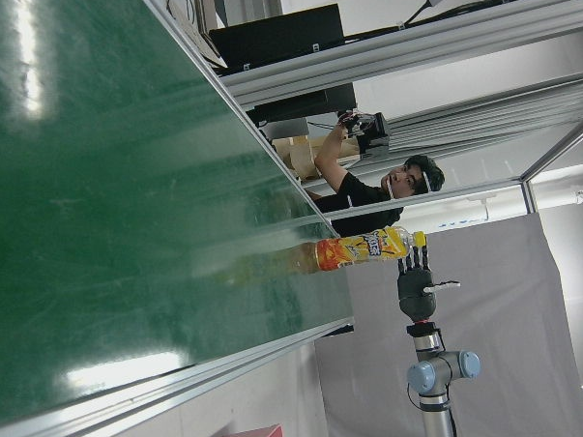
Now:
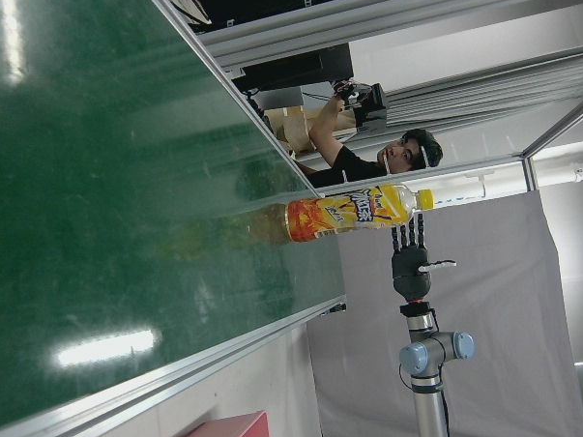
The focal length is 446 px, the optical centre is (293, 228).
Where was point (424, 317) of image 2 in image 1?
[430, 337]
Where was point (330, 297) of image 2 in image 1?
[339, 317]
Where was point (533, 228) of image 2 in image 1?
[534, 249]
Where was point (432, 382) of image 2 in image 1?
[440, 400]
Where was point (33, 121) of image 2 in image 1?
[125, 166]
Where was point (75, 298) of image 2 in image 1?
[154, 300]
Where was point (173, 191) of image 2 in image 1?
[213, 218]
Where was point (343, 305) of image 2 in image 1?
[351, 327]
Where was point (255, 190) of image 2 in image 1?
[273, 216]
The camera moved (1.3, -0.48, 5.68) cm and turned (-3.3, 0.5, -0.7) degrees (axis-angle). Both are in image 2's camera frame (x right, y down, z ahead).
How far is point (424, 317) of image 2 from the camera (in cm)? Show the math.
In image 1: (430, 337)
Lens distortion: small
Corrected for the turn = (430, 337) rotated by (3.3, -0.5, 0.7) degrees = (423, 311)
Parallax in y = 311 - 317 = -6 px, too small to triangulate
Depth ≈ 129.1 cm
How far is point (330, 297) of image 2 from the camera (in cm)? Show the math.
In image 1: (339, 317)
Lens distortion: small
Corrected for the turn = (339, 317) rotated by (3.3, -0.5, 0.7) degrees = (334, 291)
Parallax in y = 291 - 297 = -6 px, too small to triangulate
Depth ≈ 107.1 cm
